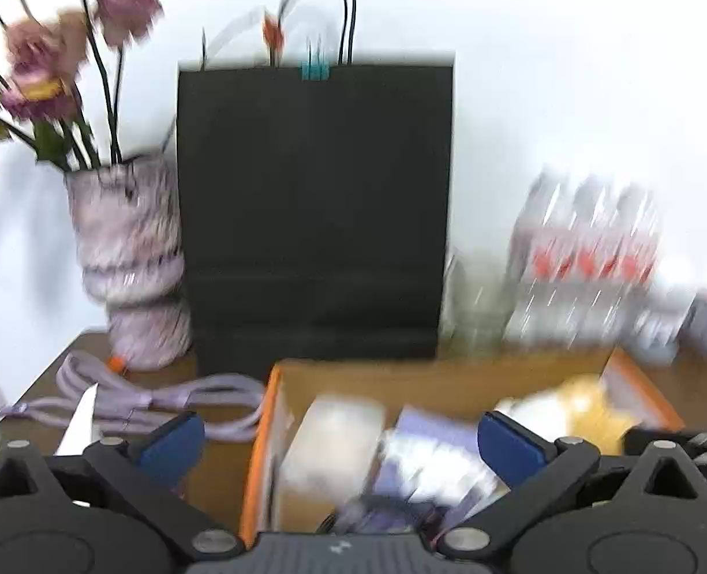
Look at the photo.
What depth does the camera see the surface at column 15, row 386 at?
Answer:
It's roughly 645 mm from the lens.
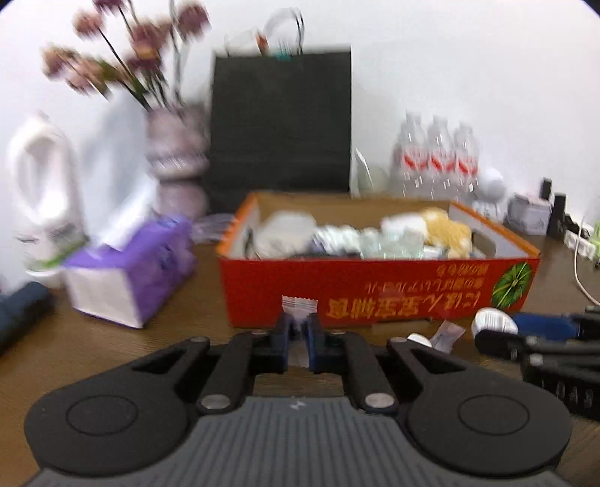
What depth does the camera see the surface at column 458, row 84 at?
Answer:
It's roughly 468 mm from the lens.
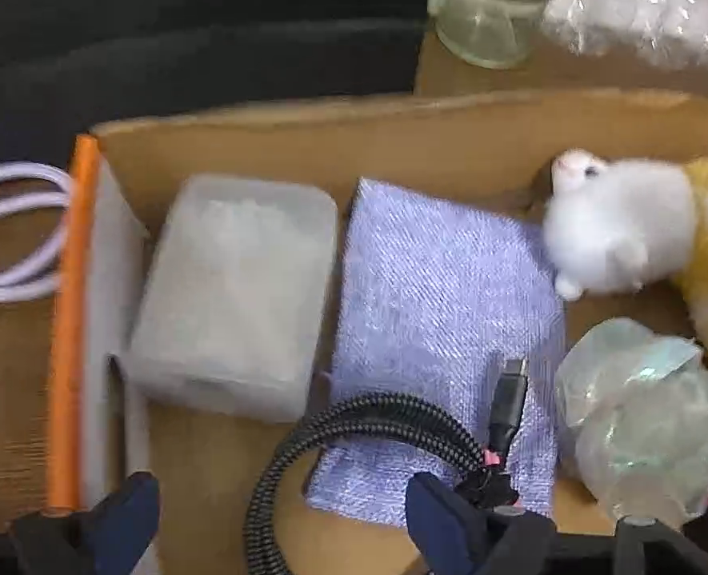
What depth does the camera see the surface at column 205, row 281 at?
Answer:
It's roughly 208 mm from the lens.
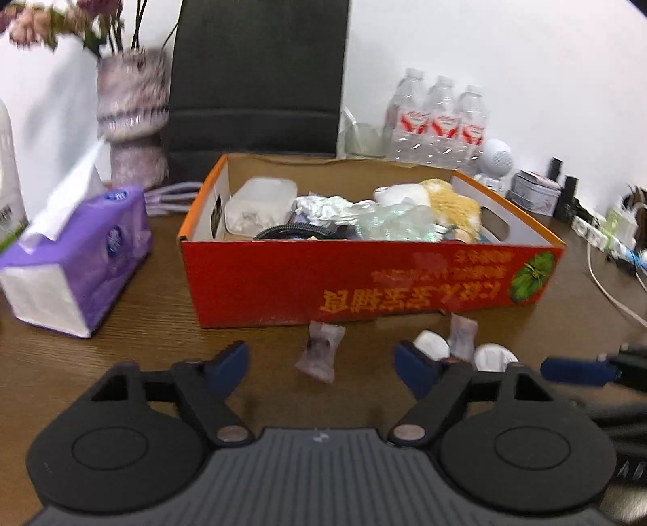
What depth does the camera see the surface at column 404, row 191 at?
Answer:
It's roughly 344 mm from the lens.
